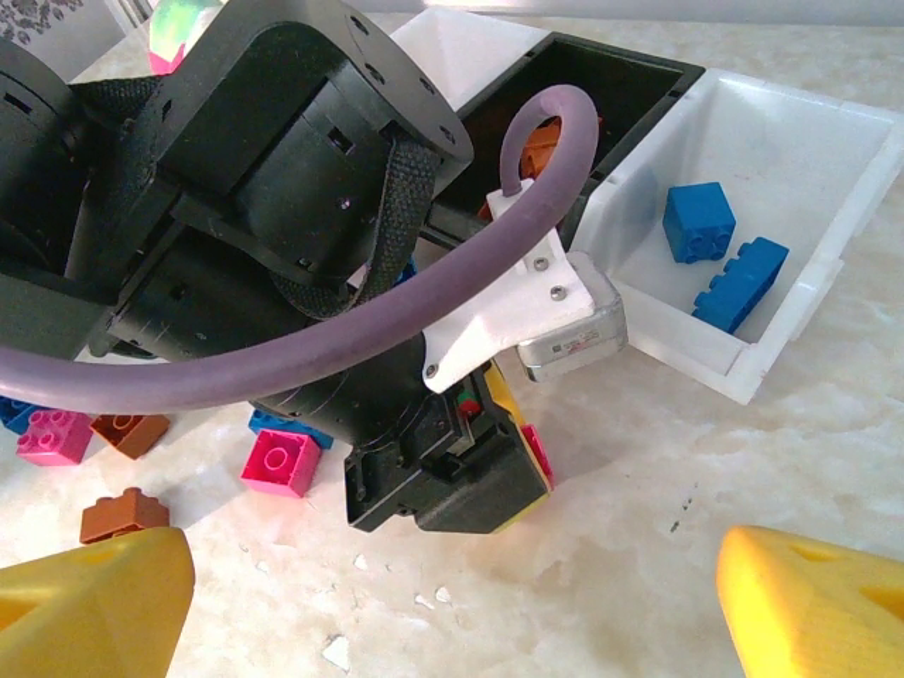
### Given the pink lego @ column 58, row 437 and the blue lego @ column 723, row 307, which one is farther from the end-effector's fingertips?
the pink lego

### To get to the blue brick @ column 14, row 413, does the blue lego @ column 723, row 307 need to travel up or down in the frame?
down

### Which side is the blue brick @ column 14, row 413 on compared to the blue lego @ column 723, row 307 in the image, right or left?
left

